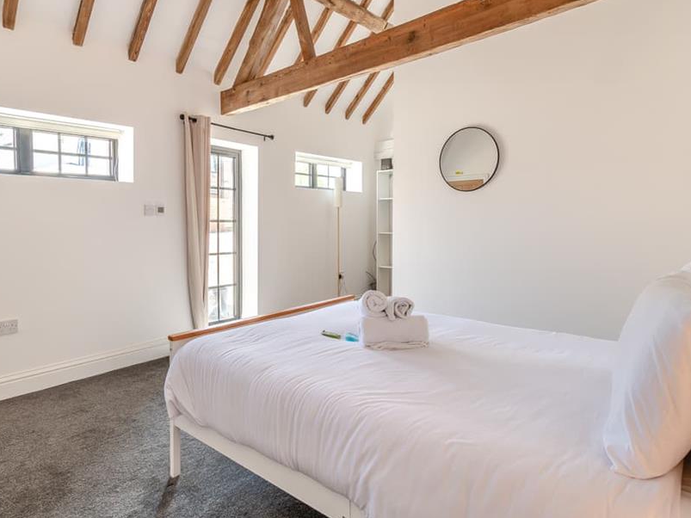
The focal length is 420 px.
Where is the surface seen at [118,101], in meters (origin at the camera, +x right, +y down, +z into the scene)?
(-1.90, -1.32, 3.45)

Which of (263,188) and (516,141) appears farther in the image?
(263,188)

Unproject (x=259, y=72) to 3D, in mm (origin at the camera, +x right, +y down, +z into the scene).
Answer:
(-813, -1756, 3911)

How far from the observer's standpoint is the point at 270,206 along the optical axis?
476 cm

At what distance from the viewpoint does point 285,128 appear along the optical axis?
4.89 metres

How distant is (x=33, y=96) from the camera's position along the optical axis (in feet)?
9.78

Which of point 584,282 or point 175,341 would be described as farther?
point 584,282

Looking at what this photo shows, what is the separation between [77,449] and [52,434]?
0.30 metres

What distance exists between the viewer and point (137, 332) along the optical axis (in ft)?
12.1

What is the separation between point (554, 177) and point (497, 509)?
2.64 m

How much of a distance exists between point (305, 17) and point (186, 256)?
2350 millimetres

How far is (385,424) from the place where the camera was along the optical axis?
1.23 m

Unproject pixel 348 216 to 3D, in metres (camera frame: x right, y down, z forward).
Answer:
(0.04, -0.59, 5.84)

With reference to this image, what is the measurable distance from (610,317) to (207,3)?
3.93 metres

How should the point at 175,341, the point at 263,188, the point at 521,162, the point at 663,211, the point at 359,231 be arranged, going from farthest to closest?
the point at 359,231 → the point at 263,188 → the point at 521,162 → the point at 663,211 → the point at 175,341

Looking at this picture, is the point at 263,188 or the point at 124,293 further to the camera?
the point at 263,188

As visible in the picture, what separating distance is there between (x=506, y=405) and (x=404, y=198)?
108 inches

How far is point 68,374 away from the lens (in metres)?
3.25

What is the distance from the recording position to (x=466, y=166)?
3.47 m

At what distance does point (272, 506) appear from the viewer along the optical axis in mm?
1851

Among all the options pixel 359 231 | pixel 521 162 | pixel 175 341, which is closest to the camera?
pixel 175 341

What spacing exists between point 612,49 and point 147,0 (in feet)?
11.1

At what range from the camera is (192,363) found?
183 cm
